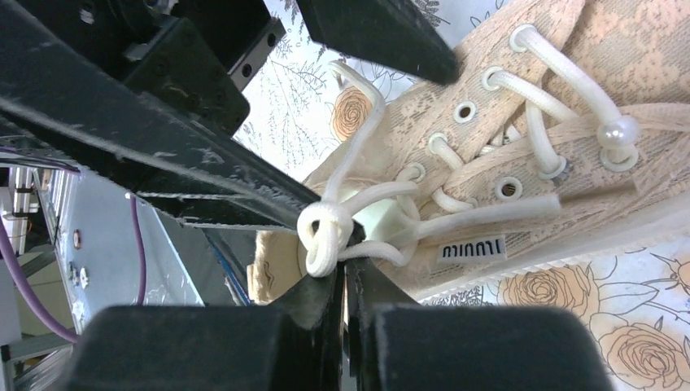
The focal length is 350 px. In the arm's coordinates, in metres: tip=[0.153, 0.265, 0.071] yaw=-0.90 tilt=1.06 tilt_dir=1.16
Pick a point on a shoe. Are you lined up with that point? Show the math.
Shoe: at (492, 189)
Going straight down, the gripper lands at: (423, 231)
Gap right in the image ≈ 0.058 m
Gap up in the image ≈ 0.022 m
Image right, in the arm's axes = (cos(yaw), sin(yaw)) = (cos(-0.90), sin(-0.90)) = (0.622, -0.783)
Image up, in the arm's axes = (-sin(yaw), cos(yaw)) = (0.783, 0.622)
Move = gap right · image right + gap up · image up = 0.058 · (0.622, -0.783) + 0.022 · (0.783, 0.622) = (0.053, -0.032) m
Target = tip + move = (0.153, 0.265) + (0.053, -0.032) = (0.206, 0.233) m
Distance to move = √(0.053² + (-0.032)²) = 0.062 m
Lined up (within 0.02 m)? 0.062 ≥ 0.02, so no
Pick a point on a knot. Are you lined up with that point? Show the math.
Knot: at (324, 242)
Going straight down, the gripper lands at: (423, 231)
Gap right in the image ≈ 0.028 m (as if seen from straight overhead; perspective puts the point's pixel left of the landing spot)
Gap up in the image ≈ 0.006 m (as if seen from straight overhead; perspective puts the point's pixel below the landing spot)
Image right, in the arm's axes = (cos(yaw), sin(yaw)) = (cos(-0.90), sin(-0.90)) = (0.622, -0.783)
Image up, in the arm's axes = (-sin(yaw), cos(yaw)) = (0.783, 0.622)
Move = gap right · image right + gap up · image up = 0.028 · (0.622, -0.783) + 0.006 · (0.783, 0.622) = (0.022, -0.018) m
Target = tip + move = (0.153, 0.265) + (0.022, -0.018) = (0.175, 0.247) m
Distance to move = √(0.022² + (-0.018)²) = 0.028 m
Lined up (within 0.02 m)? 0.028 ≥ 0.02, so no
